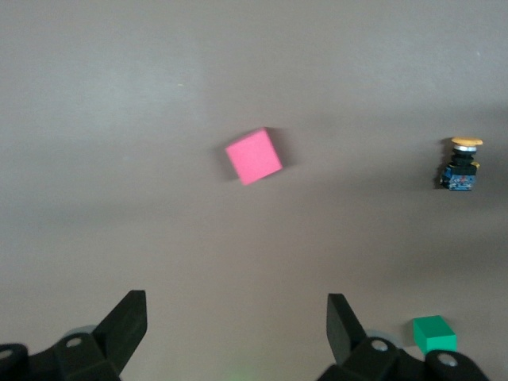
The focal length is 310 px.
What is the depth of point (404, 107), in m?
0.459
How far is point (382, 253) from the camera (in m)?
0.528
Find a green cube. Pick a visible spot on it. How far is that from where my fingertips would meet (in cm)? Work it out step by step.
Where the fingertips would meet: at (237, 310), depth ≈ 16.4 cm
Green cube: at (434, 332), depth ≈ 52.6 cm
Forward = object depth − fingertip depth = 52.6 − 16.4 = 36.2 cm
Right of the fingertips ≈ 31.7 cm
Down from the fingertips ≈ 17.8 cm
Straight-line distance = √(forward² + right² + down²) = √(36.2² + 31.7² + 17.8²) = 51.3 cm
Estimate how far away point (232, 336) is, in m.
0.586
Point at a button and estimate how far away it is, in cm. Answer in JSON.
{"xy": [461, 164], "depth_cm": 45.6}
